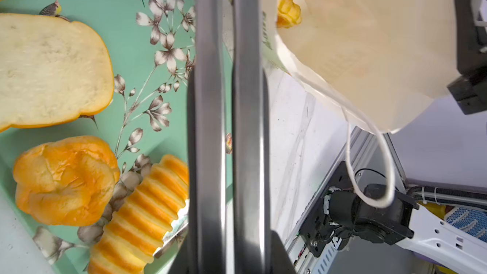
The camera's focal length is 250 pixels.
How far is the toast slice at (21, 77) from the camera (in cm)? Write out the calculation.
True size ≈ 10.9 cm
Edge pixels: (11, 13), (30, 127)
Apparent size = √((30 − 11)² + (127 − 13)²) = 116 px
Depth = focal length × true size ÷ apparent size = 250 × 10.9 ÷ 116 = 23.5 cm
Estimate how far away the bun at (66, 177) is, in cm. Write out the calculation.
True size ≈ 7.9 cm
Edge pixels: (63, 139), (71, 225)
Apparent size = √((71 − 63)² + (225 − 139)²) = 86 px
Depth = focal length × true size ÷ apparent size = 250 × 7.9 ÷ 86 = 23.0 cm
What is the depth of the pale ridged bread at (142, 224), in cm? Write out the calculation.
True size ≈ 5.8 cm
Edge pixels: (119, 209), (162, 237)
Apparent size = √((162 − 119)² + (237 − 209)²) = 51 px
Depth = focal length × true size ÷ apparent size = 250 × 5.8 ÷ 51 = 28.4 cm
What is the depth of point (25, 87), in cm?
24.3
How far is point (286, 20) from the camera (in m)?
0.391
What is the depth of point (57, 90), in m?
0.260
